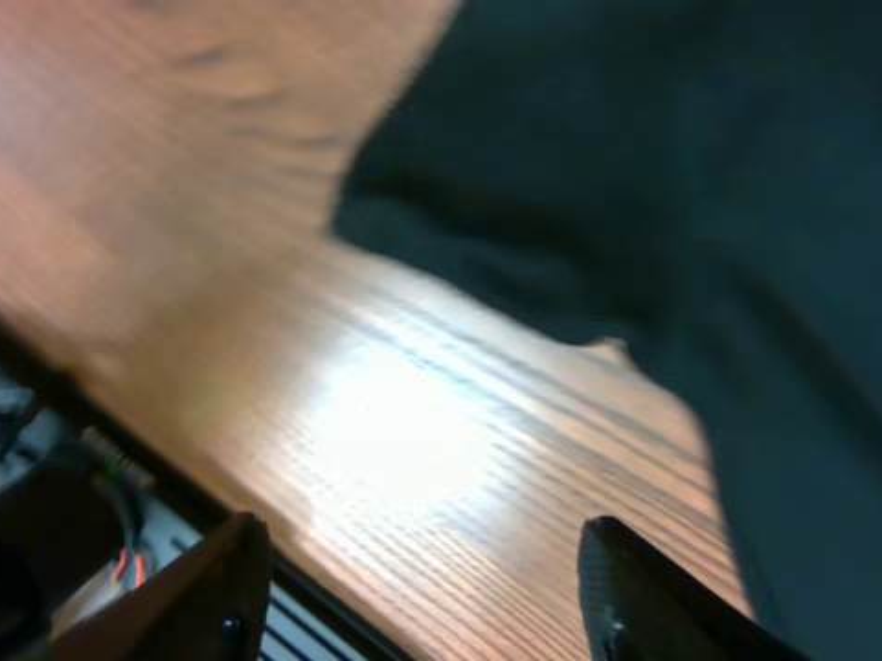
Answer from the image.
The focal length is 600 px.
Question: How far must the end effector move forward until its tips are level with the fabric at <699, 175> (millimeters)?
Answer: 141

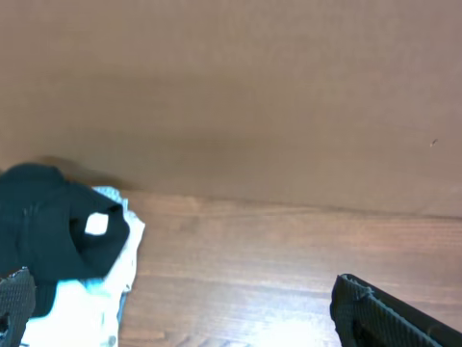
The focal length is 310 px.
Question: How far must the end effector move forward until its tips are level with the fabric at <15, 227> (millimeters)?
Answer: 253

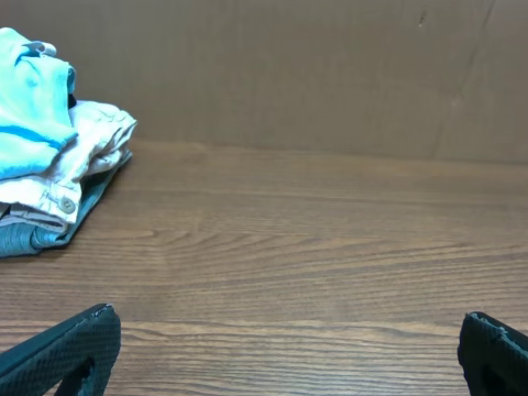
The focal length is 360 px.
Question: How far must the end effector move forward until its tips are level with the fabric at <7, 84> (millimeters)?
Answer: 265

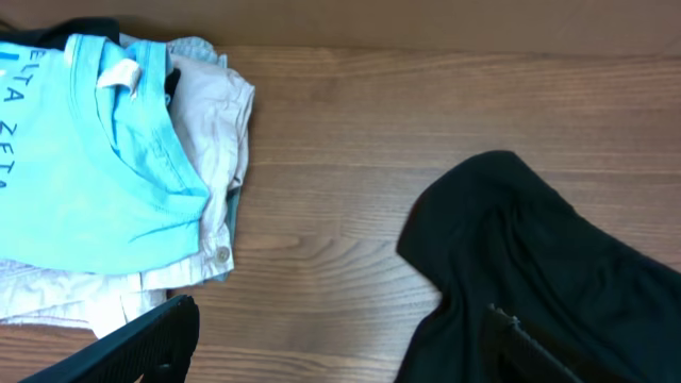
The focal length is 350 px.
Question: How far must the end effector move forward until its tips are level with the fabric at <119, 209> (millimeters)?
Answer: 175

